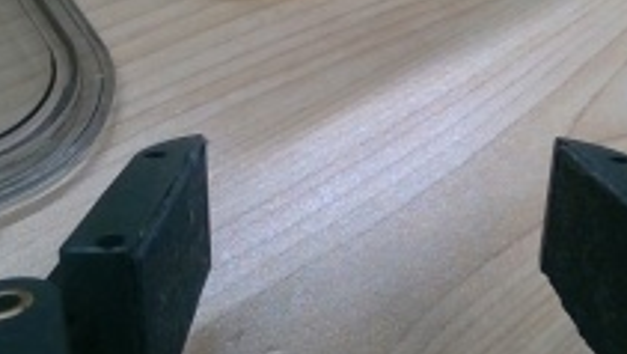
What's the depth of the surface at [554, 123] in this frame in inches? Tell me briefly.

Maybe 6.0 inches.

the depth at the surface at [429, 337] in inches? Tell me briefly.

The depth is 4.7 inches.

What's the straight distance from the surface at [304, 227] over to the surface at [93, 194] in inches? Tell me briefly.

Roughly 1.7 inches in a straight line.

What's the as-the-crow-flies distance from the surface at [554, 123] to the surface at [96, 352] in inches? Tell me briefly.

Around 4.7 inches, point to point.

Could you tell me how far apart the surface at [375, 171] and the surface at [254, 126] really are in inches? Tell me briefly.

Somewhere around 1.1 inches.

